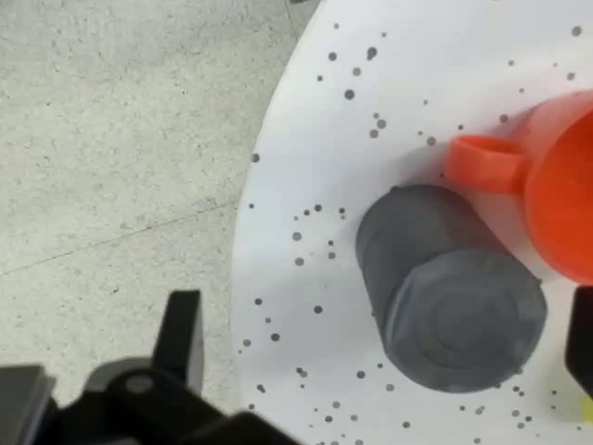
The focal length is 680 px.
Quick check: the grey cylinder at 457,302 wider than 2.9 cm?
yep

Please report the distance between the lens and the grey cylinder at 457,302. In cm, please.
Depth: 16.7 cm.

